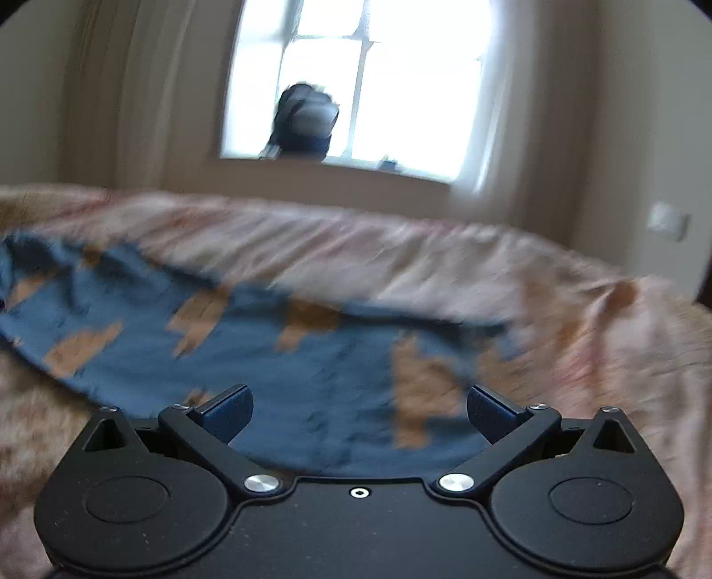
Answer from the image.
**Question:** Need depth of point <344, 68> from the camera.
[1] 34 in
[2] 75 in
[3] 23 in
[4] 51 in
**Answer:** 2

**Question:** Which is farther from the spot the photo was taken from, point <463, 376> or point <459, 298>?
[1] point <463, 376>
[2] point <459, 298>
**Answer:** 2

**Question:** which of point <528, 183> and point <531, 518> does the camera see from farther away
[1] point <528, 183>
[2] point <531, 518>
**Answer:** 1

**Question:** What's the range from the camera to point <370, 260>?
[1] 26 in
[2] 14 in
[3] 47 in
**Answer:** 2

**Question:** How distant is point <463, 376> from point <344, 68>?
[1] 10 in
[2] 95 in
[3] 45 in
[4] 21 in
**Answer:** 2

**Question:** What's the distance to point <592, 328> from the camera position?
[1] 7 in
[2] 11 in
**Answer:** 2

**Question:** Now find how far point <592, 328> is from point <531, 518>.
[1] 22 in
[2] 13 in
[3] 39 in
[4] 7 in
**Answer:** 2

